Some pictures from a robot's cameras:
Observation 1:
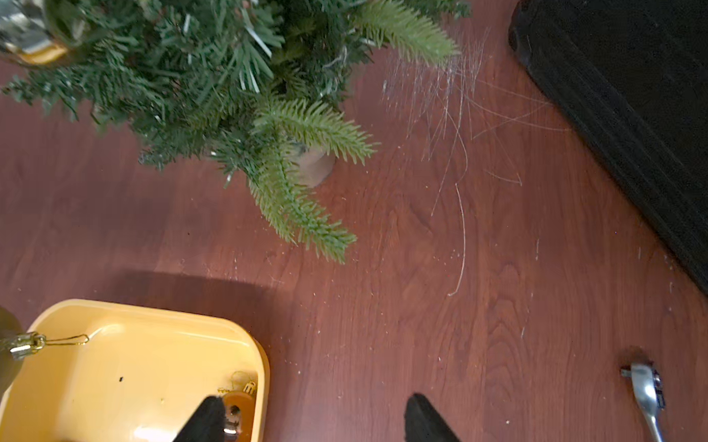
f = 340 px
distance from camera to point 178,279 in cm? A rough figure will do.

37

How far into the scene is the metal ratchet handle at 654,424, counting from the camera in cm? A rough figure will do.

32

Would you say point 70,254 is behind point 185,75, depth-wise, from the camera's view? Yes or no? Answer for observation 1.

yes

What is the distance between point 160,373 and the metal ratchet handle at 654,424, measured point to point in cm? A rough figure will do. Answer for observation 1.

45

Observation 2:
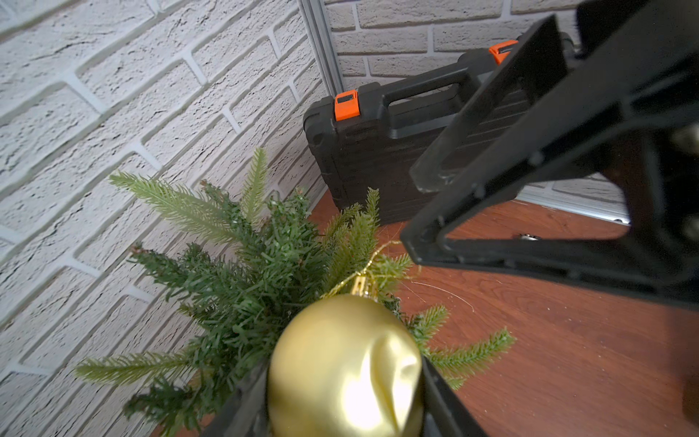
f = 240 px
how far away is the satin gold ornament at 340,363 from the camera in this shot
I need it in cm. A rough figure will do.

7

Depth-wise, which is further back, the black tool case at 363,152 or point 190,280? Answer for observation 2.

black tool case at 363,152

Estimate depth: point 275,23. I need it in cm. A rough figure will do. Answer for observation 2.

46

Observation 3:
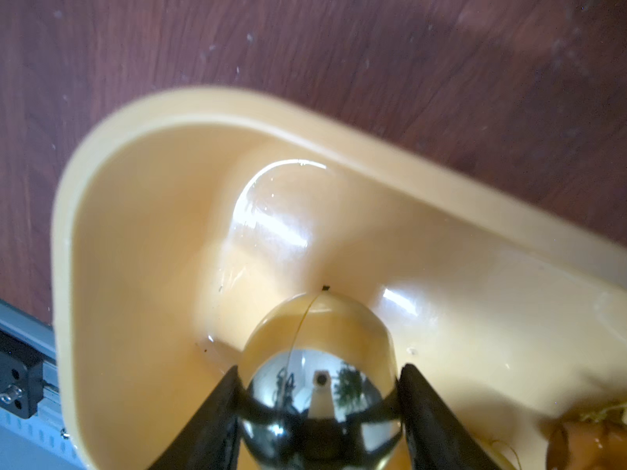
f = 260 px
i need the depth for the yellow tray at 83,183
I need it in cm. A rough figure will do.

7

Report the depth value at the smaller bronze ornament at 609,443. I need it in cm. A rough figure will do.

11

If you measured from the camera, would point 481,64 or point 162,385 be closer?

point 481,64

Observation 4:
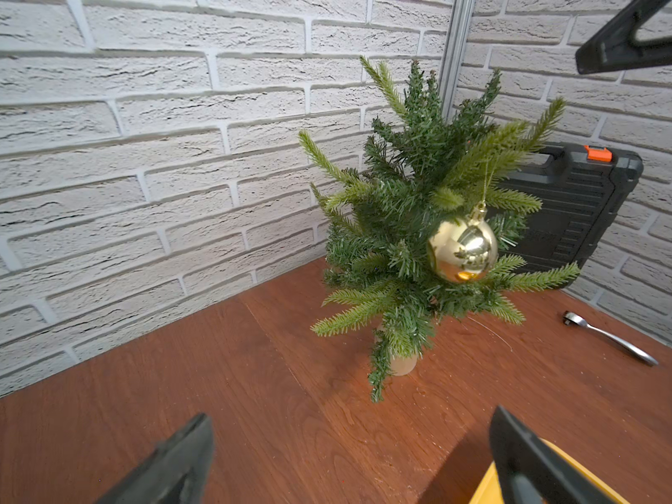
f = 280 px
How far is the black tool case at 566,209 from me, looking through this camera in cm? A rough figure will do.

54

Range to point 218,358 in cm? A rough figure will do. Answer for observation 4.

48

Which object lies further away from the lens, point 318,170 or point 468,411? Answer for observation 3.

point 468,411

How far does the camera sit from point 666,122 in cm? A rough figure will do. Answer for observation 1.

29

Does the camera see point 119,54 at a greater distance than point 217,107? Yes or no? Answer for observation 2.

no

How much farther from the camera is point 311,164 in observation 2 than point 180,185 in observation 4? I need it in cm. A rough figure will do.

16

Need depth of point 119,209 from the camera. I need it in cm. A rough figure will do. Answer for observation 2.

36

